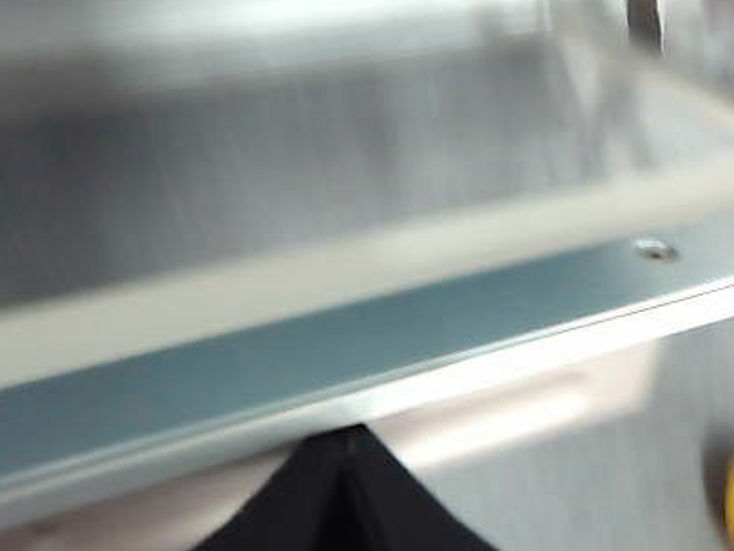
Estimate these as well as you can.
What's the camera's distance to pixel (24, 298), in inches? It's roughly 9.4 in from the lens.
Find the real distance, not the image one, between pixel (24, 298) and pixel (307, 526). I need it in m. 0.174 m or so.
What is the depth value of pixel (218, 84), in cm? That's 25.9 cm.
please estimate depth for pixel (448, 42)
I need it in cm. 28.0 cm.
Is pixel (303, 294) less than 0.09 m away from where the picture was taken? No.
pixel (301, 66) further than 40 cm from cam No.
